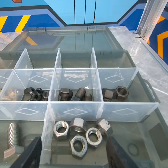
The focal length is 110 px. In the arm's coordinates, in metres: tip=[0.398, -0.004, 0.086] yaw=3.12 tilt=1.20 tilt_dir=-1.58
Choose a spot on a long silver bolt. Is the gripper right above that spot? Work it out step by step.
Long silver bolt: at (13, 137)
Going straight down, the gripper lands at: (74, 157)
Gap right in the image ~ -0.087 m
Gap up in the image ~ 0.021 m
Image right, in the arm's axes = (cos(yaw), sin(yaw)) = (cos(3.12), sin(3.12)) = (-1.000, 0.022)
Image up, in the arm's axes = (-sin(yaw), cos(yaw)) = (-0.022, -1.000)
Move = gap right * image right + gap up * image up = -0.087 * (-1.000, 0.022) + 0.021 * (-0.022, -1.000) = (0.087, -0.023) m
Goal = tip + move = (0.398, -0.004) + (0.087, -0.023) = (0.485, -0.027) m
Distance to move = sqrt(0.087**2 + (-0.023)**2) = 0.090 m
Lined up (within 0.02 m)? 0.090 >= 0.02, so no
